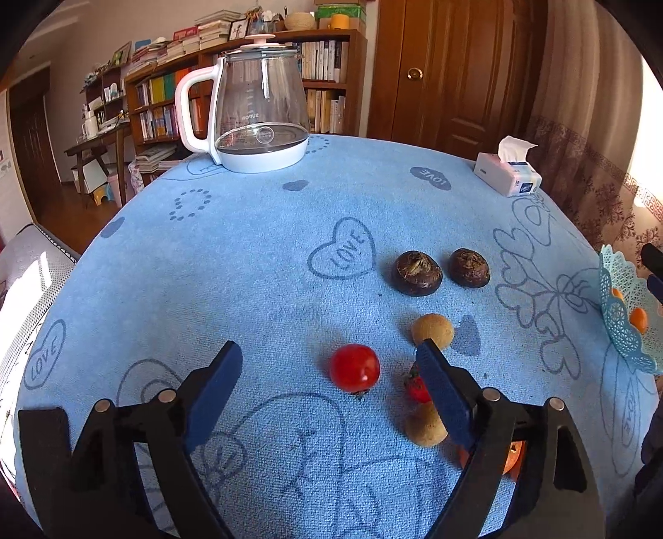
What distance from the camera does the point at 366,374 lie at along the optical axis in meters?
0.129

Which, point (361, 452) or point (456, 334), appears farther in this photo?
point (456, 334)

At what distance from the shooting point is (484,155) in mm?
369

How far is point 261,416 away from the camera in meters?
0.126

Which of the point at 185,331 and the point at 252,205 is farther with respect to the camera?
the point at 252,205

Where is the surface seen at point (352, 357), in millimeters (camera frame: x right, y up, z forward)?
(13, -46, 134)

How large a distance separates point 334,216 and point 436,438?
0.218 meters

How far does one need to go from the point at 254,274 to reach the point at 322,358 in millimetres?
89

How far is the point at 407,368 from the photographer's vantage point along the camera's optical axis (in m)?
0.153

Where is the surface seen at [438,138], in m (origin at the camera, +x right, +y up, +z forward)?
(0.558, 0.687, 1.084)

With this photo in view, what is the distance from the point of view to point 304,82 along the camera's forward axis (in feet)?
2.960

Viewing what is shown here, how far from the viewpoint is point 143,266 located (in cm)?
18.9

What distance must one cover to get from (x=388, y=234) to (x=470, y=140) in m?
1.201

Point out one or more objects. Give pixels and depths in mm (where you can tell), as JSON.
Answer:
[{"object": "basket", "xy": [626, 315]}, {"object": "orange", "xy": [514, 456]}, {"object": "glass kettle", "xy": [257, 112]}, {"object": "tissue pack", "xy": [508, 176], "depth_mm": 333}, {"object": "red tomato", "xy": [354, 368], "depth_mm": 130}, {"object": "blue tablecloth", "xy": [257, 270], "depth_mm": 203}]

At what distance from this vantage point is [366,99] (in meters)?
1.068

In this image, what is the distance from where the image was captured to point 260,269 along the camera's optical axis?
203 mm

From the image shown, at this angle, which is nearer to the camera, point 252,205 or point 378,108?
point 252,205
